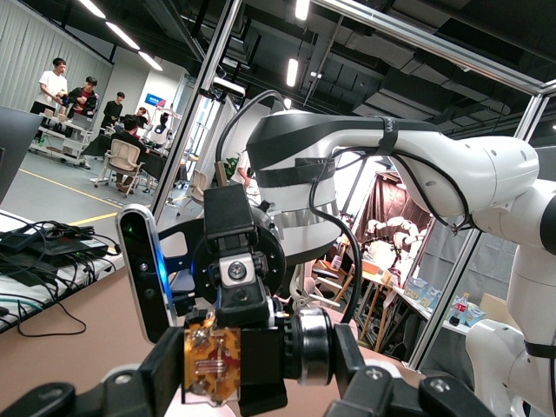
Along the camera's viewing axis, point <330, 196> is 41.9 cm out.
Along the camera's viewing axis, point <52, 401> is 9.8 cm out.
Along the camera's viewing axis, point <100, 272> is 110.7 cm out.
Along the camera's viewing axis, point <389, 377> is 11.0 cm out.
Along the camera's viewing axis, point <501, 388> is 67.1 cm out.
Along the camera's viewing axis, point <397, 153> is 45.2 cm out.
